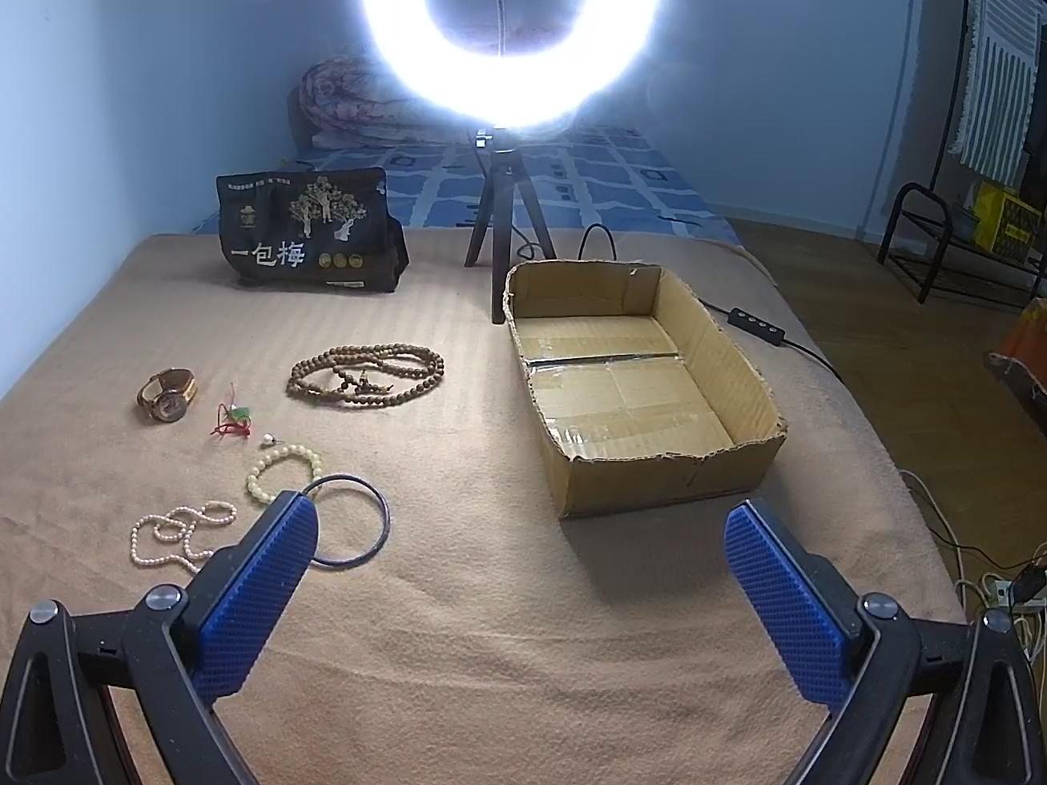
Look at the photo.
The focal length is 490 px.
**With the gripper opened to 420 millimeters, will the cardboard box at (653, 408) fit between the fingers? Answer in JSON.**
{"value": true}

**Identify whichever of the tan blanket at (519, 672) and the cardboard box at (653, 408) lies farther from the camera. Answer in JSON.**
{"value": "cardboard box"}

